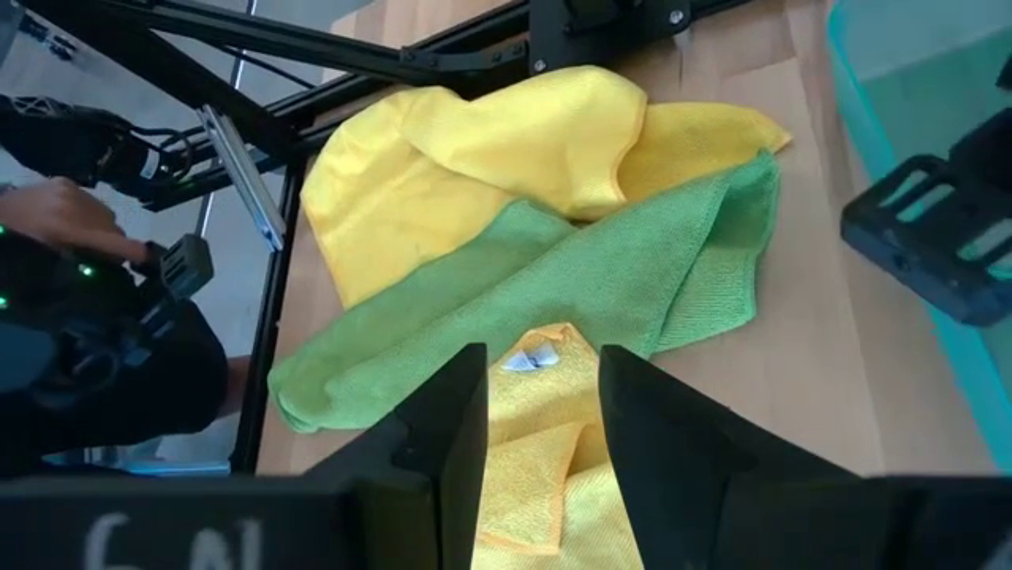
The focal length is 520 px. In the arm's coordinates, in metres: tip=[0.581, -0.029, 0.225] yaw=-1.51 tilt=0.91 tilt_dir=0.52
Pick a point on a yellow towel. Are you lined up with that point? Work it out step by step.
Yellow towel: at (560, 141)
Going straight down, the gripper lands at: (722, 461)
Offset right in the picture ~ -0.073 m
Offset up in the picture ~ 0.227 m
Picture right, in the arm's axes = (cos(yaw), sin(yaw)) = (cos(-1.51), sin(-1.51)) = (0.061, -0.998)
Picture up, in the arm's axes = (-sin(yaw), cos(yaw)) = (0.998, 0.061)
Move = offset right * picture right + offset up * picture up = -0.073 * (0.061, -0.998) + 0.227 * (0.998, 0.061) = (0.222, 0.087) m
New position = tip + move = (0.581, -0.029) + (0.222, 0.087) = (0.803, 0.058) m
Distance to move = sqrt(0.222**2 + 0.087**2) = 0.238 m
Lined up (within 0.02 m)? 0.238 >= 0.02, so no
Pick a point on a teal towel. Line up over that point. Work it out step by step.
Teal towel: at (644, 277)
Going straight down, the gripper lands at: (722, 461)
Offset right in the picture ~ -0.026 m
Offset up in the picture ~ 0.107 m
Picture right, in the arm's axes = (cos(yaw), sin(yaw)) = (cos(-1.51), sin(-1.51)) = (0.061, -0.998)
Picture up, in the arm's axes = (-sin(yaw), cos(yaw)) = (0.998, 0.061)
Move = offset right * picture right + offset up * picture up = -0.026 * (0.061, -0.998) + 0.107 * (0.998, 0.061) = (0.105, 0.032) m
New position = tip + move = (0.581, -0.029) + (0.105, 0.032) = (0.686, 0.003) m
Distance to move = sqrt(0.105**2 + 0.032**2) = 0.110 m
Lined up to begin with (within 0.02 m)? 0.110 >= 0.02, so no
